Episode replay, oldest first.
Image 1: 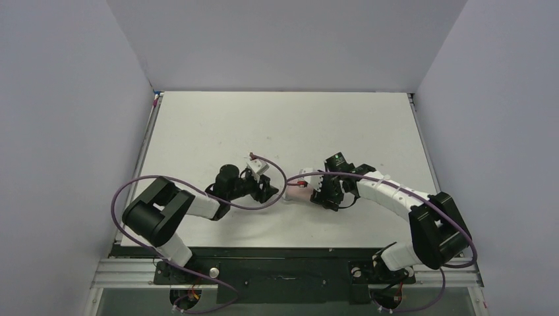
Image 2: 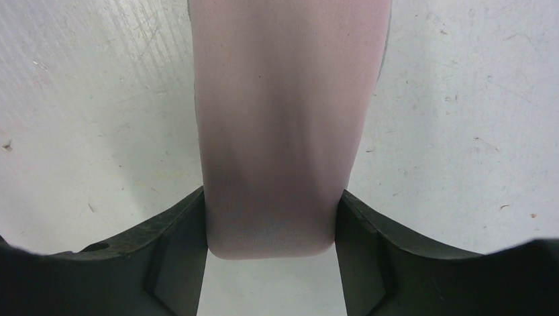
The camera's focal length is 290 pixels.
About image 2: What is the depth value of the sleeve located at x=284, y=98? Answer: Roughly 10.9 cm.
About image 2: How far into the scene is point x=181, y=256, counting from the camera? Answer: I'd say 9.8 cm.
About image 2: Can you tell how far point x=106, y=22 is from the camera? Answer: Estimated at 12.8 cm.
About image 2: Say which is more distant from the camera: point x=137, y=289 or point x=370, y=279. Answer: Farther: point x=370, y=279
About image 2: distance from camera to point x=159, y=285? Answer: Somewhere near 7.9 cm.
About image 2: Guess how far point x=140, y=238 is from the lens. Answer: The camera is 8.0 cm from point x=140, y=238.
